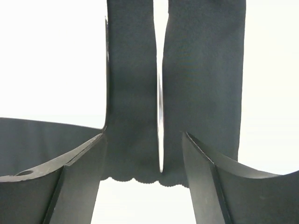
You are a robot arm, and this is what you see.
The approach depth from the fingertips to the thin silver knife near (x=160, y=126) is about 2 inches.
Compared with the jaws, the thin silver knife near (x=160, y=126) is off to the right.
